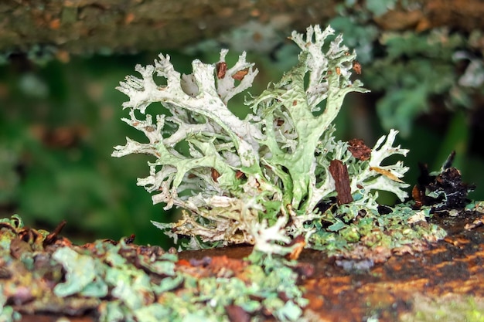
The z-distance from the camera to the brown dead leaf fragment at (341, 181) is 14 centimetres.
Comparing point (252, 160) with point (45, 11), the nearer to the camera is point (252, 160).
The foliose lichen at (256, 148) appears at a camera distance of 14 centimetres.
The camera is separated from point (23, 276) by 12 centimetres.
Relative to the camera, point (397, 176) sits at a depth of 14 centimetres.
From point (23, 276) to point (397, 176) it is 7 centimetres.
